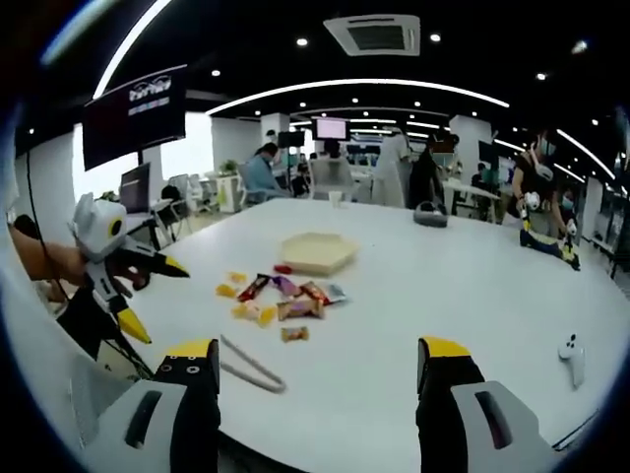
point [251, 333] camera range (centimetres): 32.4
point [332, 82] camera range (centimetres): 316.5
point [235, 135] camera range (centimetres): 500.1
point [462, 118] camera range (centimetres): 366.8
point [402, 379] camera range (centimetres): 23.2
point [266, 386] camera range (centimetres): 22.9
